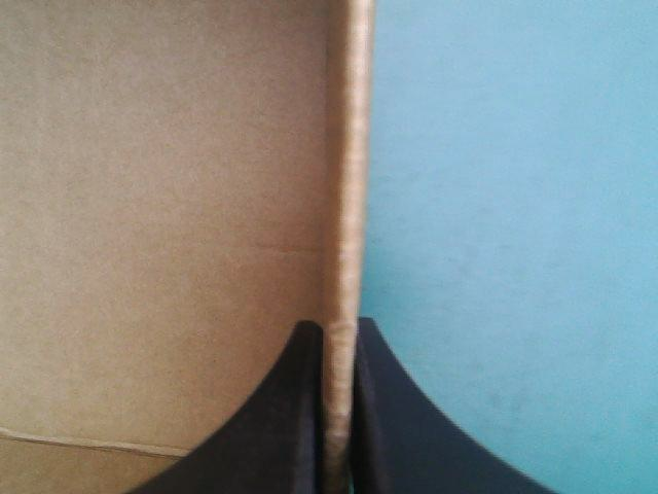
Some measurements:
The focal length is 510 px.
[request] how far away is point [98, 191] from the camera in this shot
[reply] Around 20.6 cm.
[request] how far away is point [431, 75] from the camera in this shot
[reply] Around 22.4 cm.
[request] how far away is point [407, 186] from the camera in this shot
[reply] Around 22.5 cm.
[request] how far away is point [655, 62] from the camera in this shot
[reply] Around 22.5 cm.
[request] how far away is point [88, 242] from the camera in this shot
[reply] Around 20.8 cm.
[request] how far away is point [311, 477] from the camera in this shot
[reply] Around 6.4 cm.
